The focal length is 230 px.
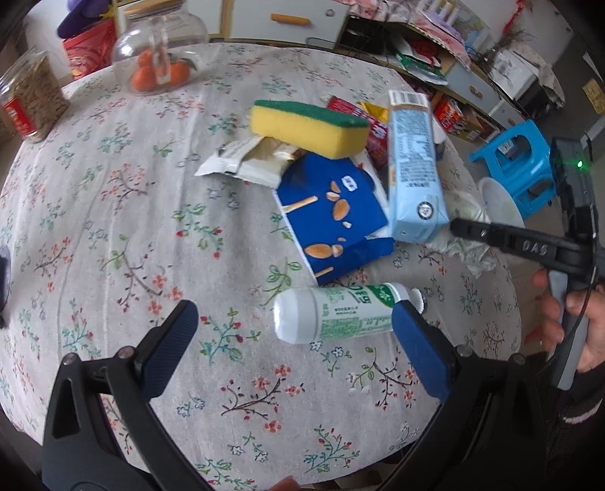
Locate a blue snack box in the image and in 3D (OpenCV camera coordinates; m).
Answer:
(336, 219), at (0.032, -0.014, 0.171)

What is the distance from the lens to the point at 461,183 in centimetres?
27.6

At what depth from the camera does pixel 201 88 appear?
0.227 m

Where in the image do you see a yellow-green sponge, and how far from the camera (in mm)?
(310, 128), 148 mm

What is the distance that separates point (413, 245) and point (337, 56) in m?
0.384

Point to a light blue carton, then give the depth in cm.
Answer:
(414, 170), 12.8 cm

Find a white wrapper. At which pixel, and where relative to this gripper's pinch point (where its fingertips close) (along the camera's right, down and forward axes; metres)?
(246,161), offset (-0.035, -0.092, 0.033)

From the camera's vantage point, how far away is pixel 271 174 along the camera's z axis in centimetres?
16.1

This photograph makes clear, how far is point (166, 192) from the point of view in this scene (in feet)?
0.568

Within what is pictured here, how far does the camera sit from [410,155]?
13.1cm

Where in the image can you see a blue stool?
[518,159]

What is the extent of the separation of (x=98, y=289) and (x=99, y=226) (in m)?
0.055

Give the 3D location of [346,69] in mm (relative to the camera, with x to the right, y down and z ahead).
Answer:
(93, -298, 325)

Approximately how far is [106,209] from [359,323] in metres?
0.221

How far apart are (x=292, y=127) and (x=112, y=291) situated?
0.606 ft

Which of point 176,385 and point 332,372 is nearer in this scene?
point 176,385

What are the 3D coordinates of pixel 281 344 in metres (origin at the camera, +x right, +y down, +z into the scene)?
(-0.009, 0.076, 0.153)

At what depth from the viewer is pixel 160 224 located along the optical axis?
162 mm

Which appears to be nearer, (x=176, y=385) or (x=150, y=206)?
(x=176, y=385)

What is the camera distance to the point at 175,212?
0.169 metres

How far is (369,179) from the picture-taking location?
0.595 feet

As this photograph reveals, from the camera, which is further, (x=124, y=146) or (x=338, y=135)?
(x=124, y=146)
